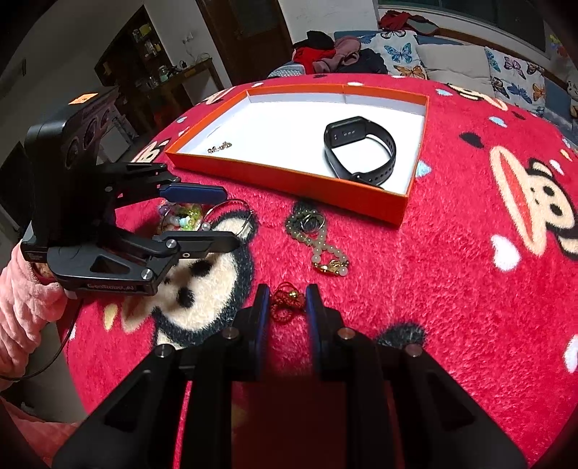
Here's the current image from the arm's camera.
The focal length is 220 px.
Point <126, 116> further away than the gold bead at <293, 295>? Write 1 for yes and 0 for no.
1

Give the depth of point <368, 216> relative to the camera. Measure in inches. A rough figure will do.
6 inches, roughly.

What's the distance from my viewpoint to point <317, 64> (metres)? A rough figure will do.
Roughly 1.06 metres from the viewpoint.

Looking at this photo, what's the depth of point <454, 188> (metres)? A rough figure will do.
Looks like 0.15 metres.

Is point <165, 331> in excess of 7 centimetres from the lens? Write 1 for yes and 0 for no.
1

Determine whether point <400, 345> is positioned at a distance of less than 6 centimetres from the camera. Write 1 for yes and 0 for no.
0

